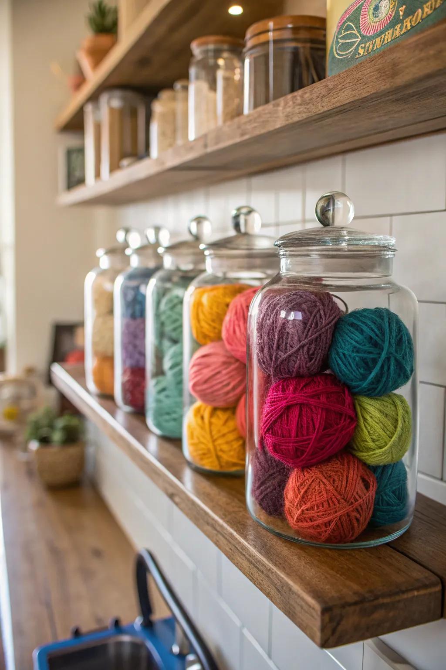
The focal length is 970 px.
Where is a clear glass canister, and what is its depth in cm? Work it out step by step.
Position in the image: (334, 388)
Endpoints: (332, 546), (334, 192)
Span in the image = √((334 − 332)² + (546 − 192)²) = 354 px
Actual span ≈ 30.2 cm
Distance = focal length × actual span / span in the image = 970 × 30.2 / 354 = 82.8 cm
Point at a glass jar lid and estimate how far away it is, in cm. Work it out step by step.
Position in the image: (336, 234)
Endpoints: (279, 238), (394, 239)
Span in the image = √((394 − 279)² + (239 − 238)²) = 115 px
Actual span ≈ 10.1 cm
Distance = focal length × actual span / span in the image = 970 × 10.1 / 115 = 85.2 cm
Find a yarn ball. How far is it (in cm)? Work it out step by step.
Position in the image: (330, 500)
Endpoints: (290, 525), (372, 472)
Span in the image = √((372 − 290)² + (525 − 472)²) = 98 px
Actual span ≈ 8.2 cm
Distance = focal length × actual span / span in the image = 970 × 8.2 / 98 = 81.2 cm
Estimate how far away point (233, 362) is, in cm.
101.1
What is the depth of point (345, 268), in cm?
86.7
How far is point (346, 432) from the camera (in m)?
0.81
